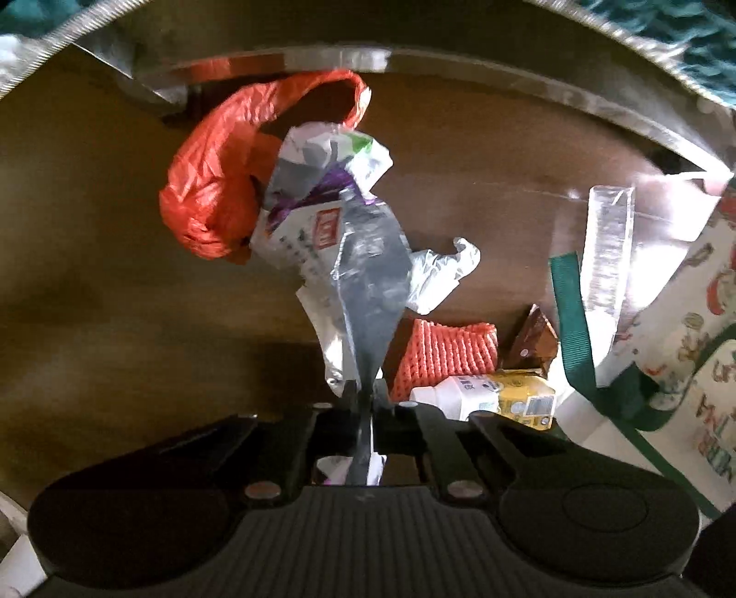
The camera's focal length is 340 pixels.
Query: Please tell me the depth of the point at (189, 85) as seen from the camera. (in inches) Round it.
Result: That's 8 inches.
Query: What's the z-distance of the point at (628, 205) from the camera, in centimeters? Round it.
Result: About 24 centimeters.
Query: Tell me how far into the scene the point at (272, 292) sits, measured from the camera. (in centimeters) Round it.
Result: Somewhere near 28 centimeters.
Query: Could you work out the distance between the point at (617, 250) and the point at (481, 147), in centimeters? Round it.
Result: Somewhere around 17 centimeters.
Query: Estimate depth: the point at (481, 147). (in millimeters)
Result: The camera is 258 millimeters from the point at (481, 147).
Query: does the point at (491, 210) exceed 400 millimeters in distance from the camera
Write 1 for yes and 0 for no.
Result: 0
